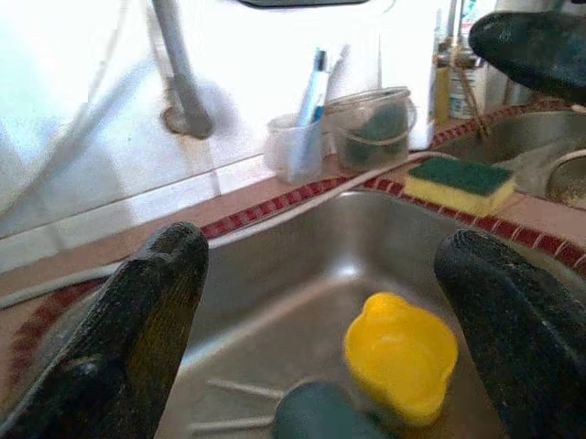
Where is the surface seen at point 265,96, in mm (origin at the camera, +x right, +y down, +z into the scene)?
(-41, -154, 475)

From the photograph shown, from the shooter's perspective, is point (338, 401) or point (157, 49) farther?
point (157, 49)

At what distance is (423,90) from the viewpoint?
1.663 ft

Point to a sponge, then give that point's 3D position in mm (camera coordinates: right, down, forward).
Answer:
(458, 183), at (167, -34, 385)

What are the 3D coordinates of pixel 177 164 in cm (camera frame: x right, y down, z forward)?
(-14.2, -6.2, 43.6)

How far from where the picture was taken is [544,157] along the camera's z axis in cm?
65.7

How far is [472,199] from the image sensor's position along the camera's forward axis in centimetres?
37.1

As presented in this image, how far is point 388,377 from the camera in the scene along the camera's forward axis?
34.0cm

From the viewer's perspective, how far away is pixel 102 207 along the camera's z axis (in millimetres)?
402

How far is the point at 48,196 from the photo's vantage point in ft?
1.209

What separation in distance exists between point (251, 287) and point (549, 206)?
1.097 feet

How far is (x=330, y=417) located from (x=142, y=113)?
34.8cm

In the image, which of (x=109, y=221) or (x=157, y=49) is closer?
(x=157, y=49)

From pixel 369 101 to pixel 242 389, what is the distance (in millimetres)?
358

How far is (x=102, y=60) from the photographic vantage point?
32.0cm

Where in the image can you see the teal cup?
[316,416]

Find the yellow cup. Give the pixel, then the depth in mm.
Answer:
(400,355), 362 mm

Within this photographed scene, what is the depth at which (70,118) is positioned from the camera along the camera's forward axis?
0.356 metres

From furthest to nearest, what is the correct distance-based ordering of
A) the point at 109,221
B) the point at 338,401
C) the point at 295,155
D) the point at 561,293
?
the point at 295,155 > the point at 109,221 > the point at 338,401 > the point at 561,293

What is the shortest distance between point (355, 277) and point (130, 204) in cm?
29.8
